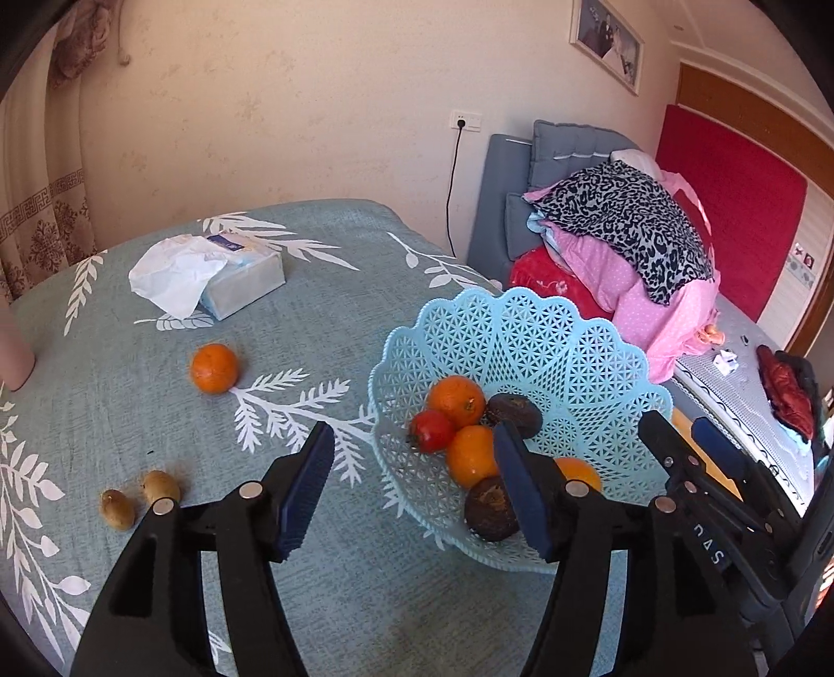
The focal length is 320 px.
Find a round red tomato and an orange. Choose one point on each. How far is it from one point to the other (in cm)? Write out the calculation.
Round red tomato: pixel (432, 431), depth ≈ 18.6 cm
Orange: pixel (456, 396), depth ≈ 20.6 cm
Difference across the image ≈ 2.4 cm
Depth difference = 20.6 - 18.6 = 2.0 cm
Distance = sqrt(difference across the image^2 + depth difference^2) = sqrt(2.4^2 + 2.0^2) = 3.1 cm
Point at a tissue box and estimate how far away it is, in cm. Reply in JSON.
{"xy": [253, 271], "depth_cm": 28.8}
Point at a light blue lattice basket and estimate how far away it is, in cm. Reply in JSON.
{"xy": [519, 341], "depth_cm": 26.6}
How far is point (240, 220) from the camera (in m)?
0.407
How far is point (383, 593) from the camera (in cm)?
13.6
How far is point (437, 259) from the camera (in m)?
0.414
